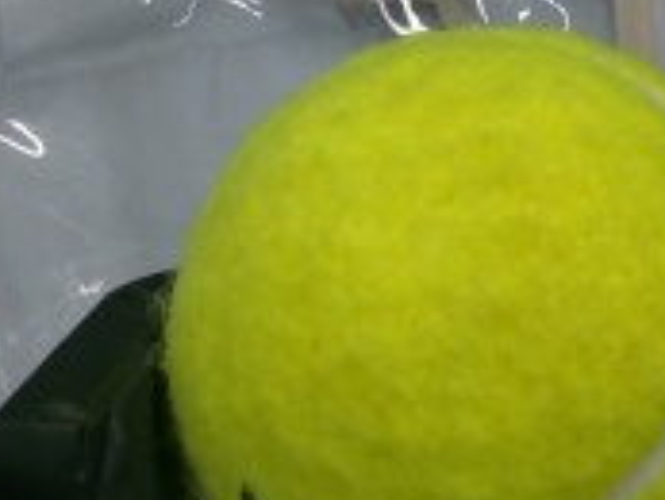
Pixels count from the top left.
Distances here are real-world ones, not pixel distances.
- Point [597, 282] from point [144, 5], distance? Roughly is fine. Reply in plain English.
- Close to 36 centimetres.
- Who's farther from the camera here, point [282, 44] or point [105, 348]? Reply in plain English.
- Point [282, 44] lies farther out.
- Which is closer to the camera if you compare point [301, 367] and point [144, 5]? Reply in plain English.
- Point [301, 367] is the nearer one.
